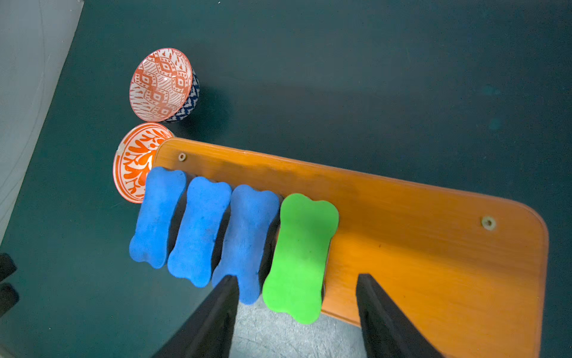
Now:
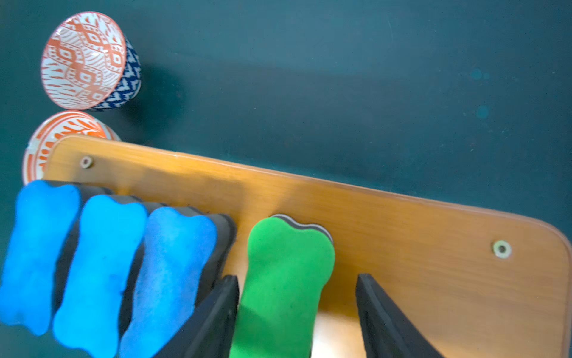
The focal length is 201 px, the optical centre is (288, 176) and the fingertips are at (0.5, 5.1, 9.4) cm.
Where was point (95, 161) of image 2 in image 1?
[188, 156]
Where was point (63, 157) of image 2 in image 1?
[165, 153]
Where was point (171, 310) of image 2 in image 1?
[247, 253]
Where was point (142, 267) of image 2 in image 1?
[229, 223]
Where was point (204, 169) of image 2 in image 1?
[264, 162]
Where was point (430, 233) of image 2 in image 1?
[431, 210]
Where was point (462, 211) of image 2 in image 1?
[458, 194]
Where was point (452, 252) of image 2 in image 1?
[449, 224]
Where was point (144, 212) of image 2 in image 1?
[230, 188]
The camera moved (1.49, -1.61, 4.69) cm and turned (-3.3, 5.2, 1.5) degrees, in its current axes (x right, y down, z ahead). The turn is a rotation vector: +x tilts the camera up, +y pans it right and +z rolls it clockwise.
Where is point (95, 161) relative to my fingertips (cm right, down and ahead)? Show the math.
Same point in image 1: (188, 156)
Lens distortion: small
Corrected for the turn = (188, 156) rotated by (3.3, -5.2, -1.5) degrees = (163, 146)
Parallax in x = 163 − 95 = 68 px
Pixels from centre = 163 − 288 = -125 px
Depth = (focal length × move right − pixels from centre × move ahead) / parallax = (201 × 1.49 − (-125) × 4.69) / 68 = (299.49 − (-586.25)) / 68 = 885.74 / 68 = 13.0 cm
Right of the camera = (x − centre x) × depth / focal length = (95 − 288) × 13.0 / 201 = -12.5 cm
Down from the camera = (y − centre y) × depth / focal length = (161 − 176) × 13.0 / 201 = -1.0 cm
Offset = (right, down, depth) − fingertips = (-12.5, -1.0, 13.0) − (0.5, 5.1, 9.4) = (-13.0, -6.1, 3.6) cm
Between the fingers? no
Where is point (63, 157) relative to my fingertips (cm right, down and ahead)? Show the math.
Same point in image 1: (165, 153)
Lens distortion: small
Corrected for the turn = (165, 153) rotated by (3.3, -5.2, -1.5) degrees = (136, 143)
Parallax in x = 136 − 63 = 73 px
Pixels from centre = 136 − 288 = -152 px
Depth = (focal length × move right − pixels from centre × move ahead) / parallax = (201 × 1.49 − (-152) × 4.69) / 73 = (299.49 − (-712.88)) / 73 = 1012.37 / 73 = 13.9 cm
Right of the camera = (x − centre x) × depth / focal length = (63 − 288) × 13.9 / 201 = -15.6 cm
Down from the camera = (y − centre y) × depth / focal length = (157 − 176) × 13.9 / 201 = -1.3 cm
Offset = (right, down, depth) − fingertips = (-15.6, -1.3, 13.9) − (0.5, 5.1, 9.4) = (-16.1, -6.4, 4.5) cm
Between the fingers? no
